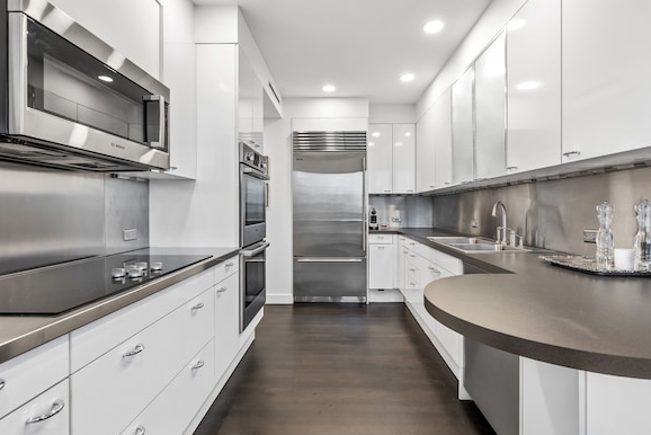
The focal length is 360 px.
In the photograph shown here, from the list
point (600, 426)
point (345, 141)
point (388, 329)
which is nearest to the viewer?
point (600, 426)

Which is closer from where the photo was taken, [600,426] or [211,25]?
[600,426]

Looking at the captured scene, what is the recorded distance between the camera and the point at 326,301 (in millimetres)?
4622

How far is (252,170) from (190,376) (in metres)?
1.52

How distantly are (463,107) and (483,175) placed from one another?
0.72m

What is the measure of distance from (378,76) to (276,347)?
9.62ft

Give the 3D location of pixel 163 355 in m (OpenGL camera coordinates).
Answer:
(-0.65, -0.55, -1.45)

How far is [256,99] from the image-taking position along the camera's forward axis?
3.06 metres

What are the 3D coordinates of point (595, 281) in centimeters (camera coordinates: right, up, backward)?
(100, -23, -131)

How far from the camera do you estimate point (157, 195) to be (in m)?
2.51

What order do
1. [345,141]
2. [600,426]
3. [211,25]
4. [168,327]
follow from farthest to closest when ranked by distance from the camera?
[345,141], [211,25], [168,327], [600,426]

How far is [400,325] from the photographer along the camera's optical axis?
3.71 meters

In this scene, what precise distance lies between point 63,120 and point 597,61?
199 centimetres

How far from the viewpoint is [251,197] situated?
2.82 metres

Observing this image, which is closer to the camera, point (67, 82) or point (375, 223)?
point (67, 82)

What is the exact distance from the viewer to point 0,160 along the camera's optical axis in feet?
4.64

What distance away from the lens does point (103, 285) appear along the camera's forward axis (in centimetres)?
123

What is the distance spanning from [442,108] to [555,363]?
10.9 feet

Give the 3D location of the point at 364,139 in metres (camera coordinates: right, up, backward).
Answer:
(0.50, 1.01, -4.59)

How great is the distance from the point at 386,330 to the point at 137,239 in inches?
93.5

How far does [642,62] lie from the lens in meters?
1.18

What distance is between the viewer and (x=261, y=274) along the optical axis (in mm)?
3160

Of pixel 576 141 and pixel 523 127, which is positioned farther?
pixel 523 127
